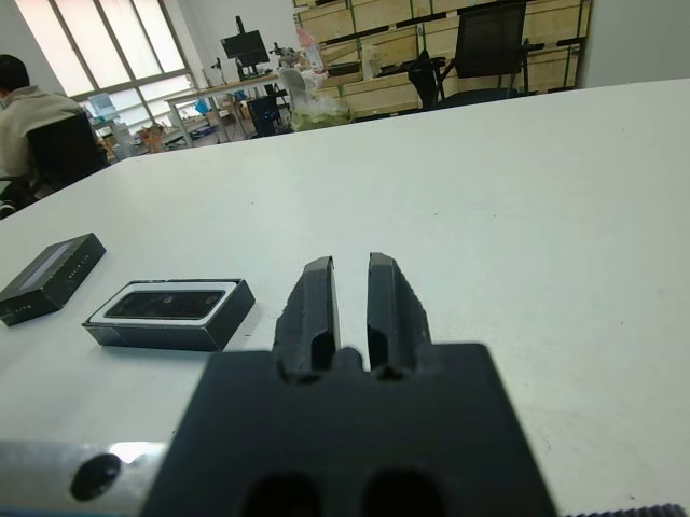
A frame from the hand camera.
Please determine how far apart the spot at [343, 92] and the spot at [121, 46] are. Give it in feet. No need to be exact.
11
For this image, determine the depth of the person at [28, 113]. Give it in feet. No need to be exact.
5
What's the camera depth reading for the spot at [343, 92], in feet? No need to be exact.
8
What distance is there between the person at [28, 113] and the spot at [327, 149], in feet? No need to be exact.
7
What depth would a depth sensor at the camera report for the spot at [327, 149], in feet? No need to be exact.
2
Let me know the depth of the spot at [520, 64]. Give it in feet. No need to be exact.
7
